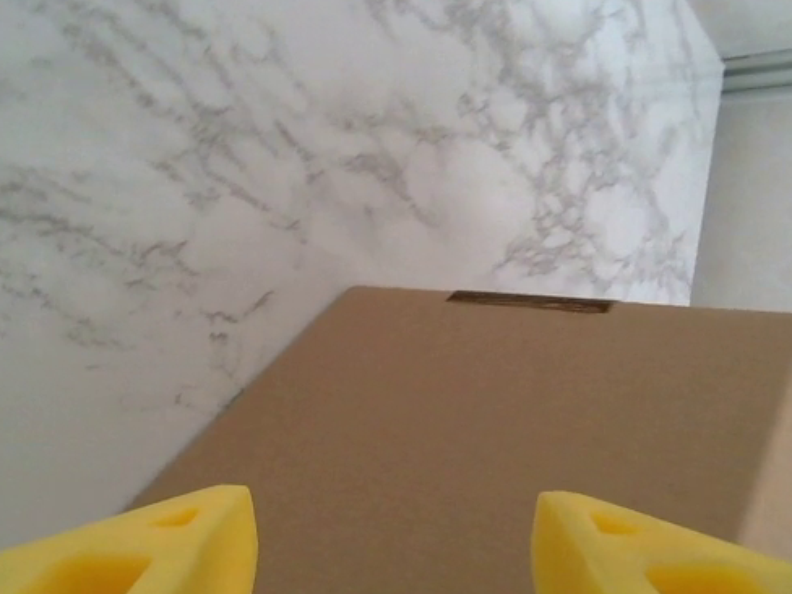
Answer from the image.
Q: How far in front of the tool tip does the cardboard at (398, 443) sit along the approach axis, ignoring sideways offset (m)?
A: 0.065
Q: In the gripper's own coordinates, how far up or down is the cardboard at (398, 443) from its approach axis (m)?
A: 0.040 down
